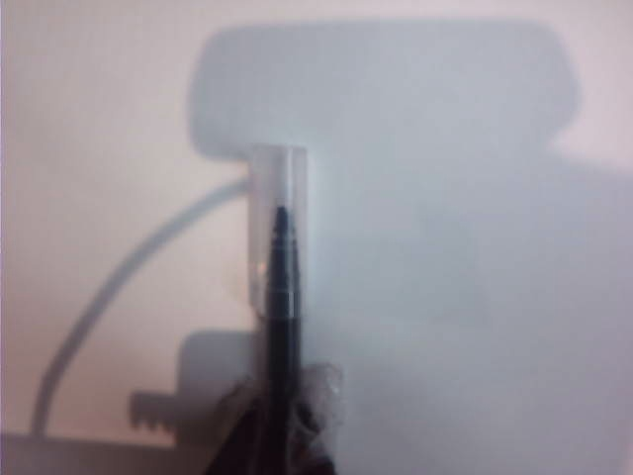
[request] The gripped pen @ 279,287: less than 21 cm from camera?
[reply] yes
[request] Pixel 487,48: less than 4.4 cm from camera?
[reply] no
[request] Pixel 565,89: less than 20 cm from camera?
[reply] yes
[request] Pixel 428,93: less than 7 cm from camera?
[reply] no
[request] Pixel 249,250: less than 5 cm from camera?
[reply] no
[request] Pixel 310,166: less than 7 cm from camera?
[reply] no
